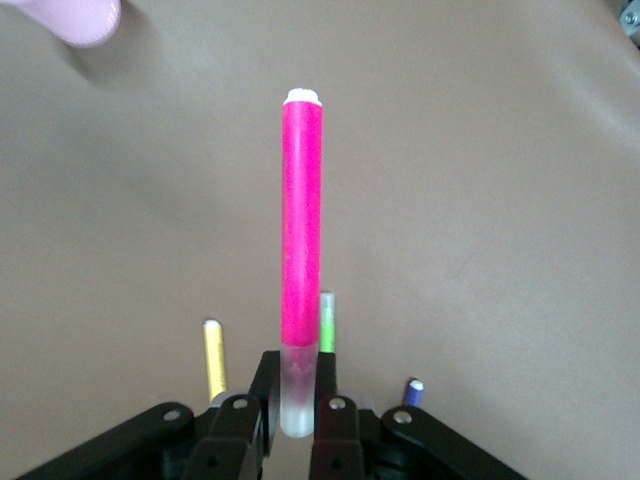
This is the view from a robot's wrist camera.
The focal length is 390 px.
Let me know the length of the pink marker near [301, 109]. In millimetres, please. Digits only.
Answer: 123
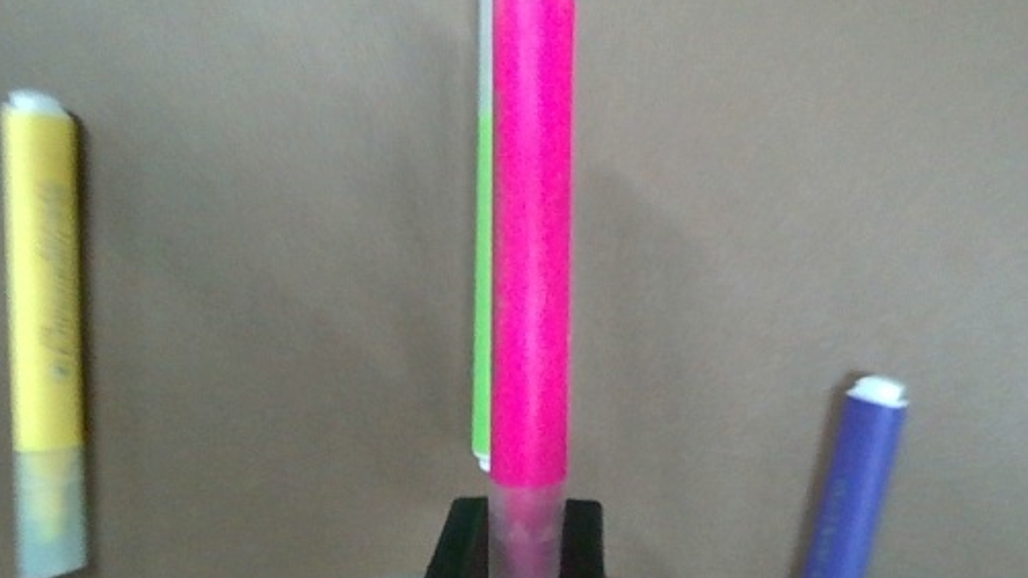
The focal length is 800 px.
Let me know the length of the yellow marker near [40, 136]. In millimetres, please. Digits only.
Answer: 132
